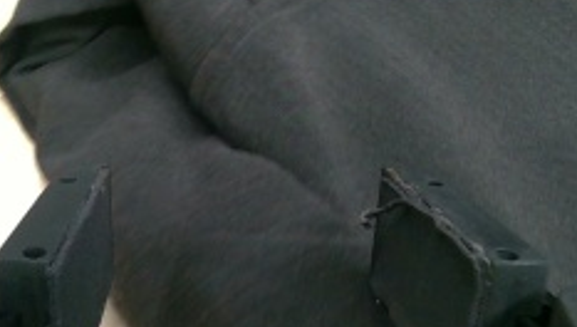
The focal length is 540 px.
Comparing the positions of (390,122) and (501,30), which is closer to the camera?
(390,122)

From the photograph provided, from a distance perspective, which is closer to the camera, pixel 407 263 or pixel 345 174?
pixel 407 263

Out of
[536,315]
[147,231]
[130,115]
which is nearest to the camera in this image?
[536,315]

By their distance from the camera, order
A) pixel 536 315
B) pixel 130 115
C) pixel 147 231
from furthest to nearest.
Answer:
pixel 130 115 → pixel 147 231 → pixel 536 315

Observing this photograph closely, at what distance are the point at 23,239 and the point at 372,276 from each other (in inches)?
2.49

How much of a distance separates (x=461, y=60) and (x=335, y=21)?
0.041m

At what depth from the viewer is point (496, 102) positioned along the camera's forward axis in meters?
0.171

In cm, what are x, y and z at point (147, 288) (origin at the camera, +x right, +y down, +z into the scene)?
(-3.6, 3.2, 13.3)

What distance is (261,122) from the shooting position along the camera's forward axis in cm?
15.0

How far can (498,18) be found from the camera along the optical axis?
189 millimetres

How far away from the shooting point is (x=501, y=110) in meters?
0.170

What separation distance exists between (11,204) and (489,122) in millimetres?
147

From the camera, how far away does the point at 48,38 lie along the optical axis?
172mm

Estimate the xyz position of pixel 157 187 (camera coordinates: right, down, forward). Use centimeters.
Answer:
(-3.6, 0.6, 14.5)

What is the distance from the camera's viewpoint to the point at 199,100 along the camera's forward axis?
0.515 feet

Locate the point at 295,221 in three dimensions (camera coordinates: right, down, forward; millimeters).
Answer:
(1, 13, 117)

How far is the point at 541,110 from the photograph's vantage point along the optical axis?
172 millimetres

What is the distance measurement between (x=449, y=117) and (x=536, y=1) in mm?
65

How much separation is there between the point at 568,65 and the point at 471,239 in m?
0.126

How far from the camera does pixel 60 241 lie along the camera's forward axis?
0.236 ft

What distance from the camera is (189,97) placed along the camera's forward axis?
0.165m

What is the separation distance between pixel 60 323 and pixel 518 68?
6.22 inches

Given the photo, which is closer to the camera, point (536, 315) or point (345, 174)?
point (536, 315)
